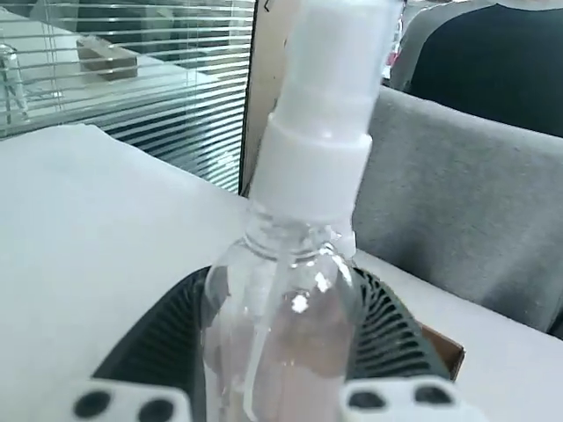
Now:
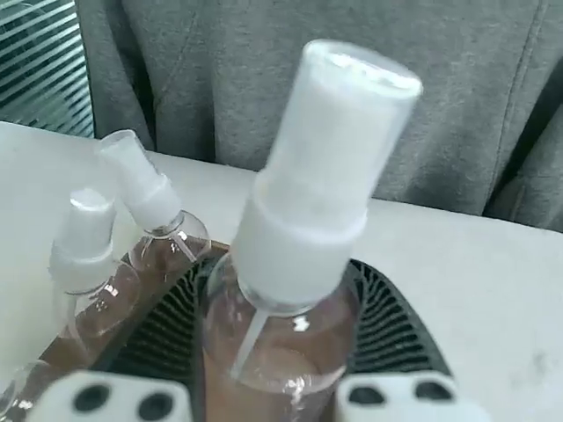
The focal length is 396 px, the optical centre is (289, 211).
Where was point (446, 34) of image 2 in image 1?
[534, 196]
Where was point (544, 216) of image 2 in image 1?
out of view
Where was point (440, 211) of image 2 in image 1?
[508, 323]
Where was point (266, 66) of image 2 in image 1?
[401, 185]
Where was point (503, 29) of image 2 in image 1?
out of view
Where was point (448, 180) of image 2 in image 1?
[518, 300]
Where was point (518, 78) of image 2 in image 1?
out of view
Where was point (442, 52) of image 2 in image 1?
[529, 207]
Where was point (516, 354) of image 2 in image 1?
out of view
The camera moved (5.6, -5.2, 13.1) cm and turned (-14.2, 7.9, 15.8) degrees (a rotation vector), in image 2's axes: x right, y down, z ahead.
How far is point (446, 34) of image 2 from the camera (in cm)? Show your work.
Match in image 1: (534, 196)
Lens distortion: small
Corrected for the turn = (534, 196) rotated by (14.2, -7.9, -15.8) degrees = (450, 41)
Parallax in y = 41 − 34 = 7 px, too small to triangulate
Depth by eye ≈ 25.8 cm
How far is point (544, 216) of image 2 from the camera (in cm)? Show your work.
Match in image 1: out of view, so can't triangulate
Depth by eye ≈ 32.7 cm
